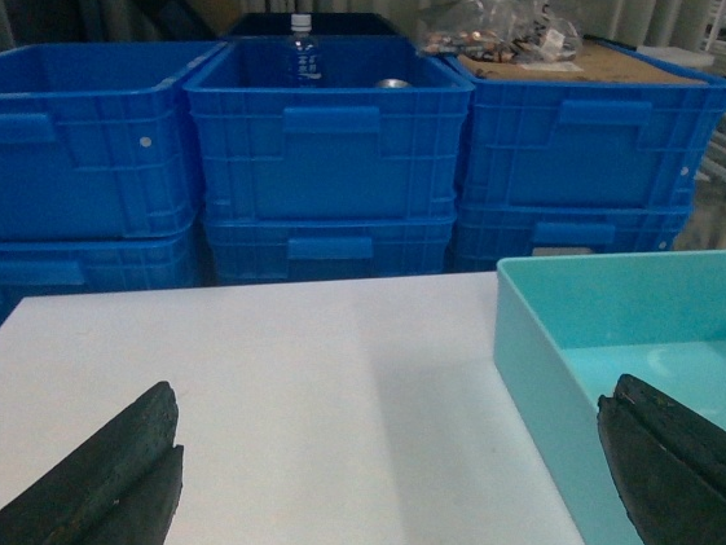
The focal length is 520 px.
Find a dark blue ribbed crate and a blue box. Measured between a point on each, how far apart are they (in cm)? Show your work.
Dark blue ribbed crate: pixel (542, 144), depth ≈ 63.9 cm
Blue box: pixel (342, 150), depth ≈ 58.9 cm
Gap in the image plane ≈ 24.6 cm
Depth gap = 63.9 − 58.9 = 5.0 cm
Total distance = √(gap in the image plane² + depth gap²) = √(24.6² + 5.0²) = 25.1 cm
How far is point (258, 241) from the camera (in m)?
0.640
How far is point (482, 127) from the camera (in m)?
0.631
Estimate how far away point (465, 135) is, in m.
0.655
